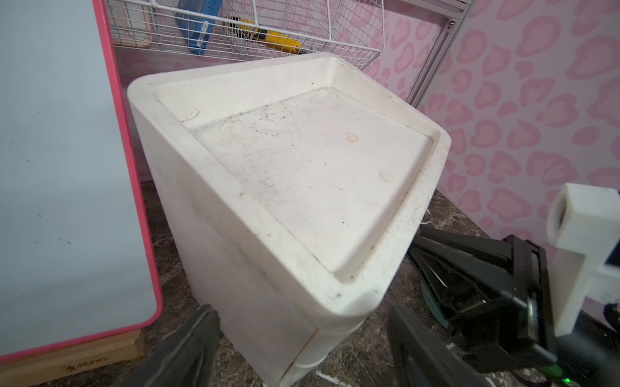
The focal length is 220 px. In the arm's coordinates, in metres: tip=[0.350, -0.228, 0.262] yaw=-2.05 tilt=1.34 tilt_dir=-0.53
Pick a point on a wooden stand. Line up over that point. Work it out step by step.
Wooden stand: pixel (113, 352)
Where the gripper would land: (299, 323)
Offset right in the image ≈ -0.159 m
Offset up in the image ≈ 0.028 m (as if seen from straight overhead; perspective puts the point's pixel below the landing spot)
Image right, in the arm's axes = (cos(yaw), sin(yaw)) = (cos(-2.05), sin(-2.05)) = (-0.461, -0.887)
Image up, in the arm's axes = (-sin(yaw), cos(yaw)) = (0.887, -0.461)
Move = offset right × image right + offset up × image up = -0.159 × (-0.461, -0.887) + 0.028 × (0.887, -0.461) = (0.098, 0.128) m
Target = tip + move = (0.350, -0.228) + (0.098, 0.128) = (0.448, -0.100) m
Length of the move = √(0.098² + 0.128²) = 0.161 m
Lined up before the move (within 0.02 m)? 0.161 ≥ 0.02, so no
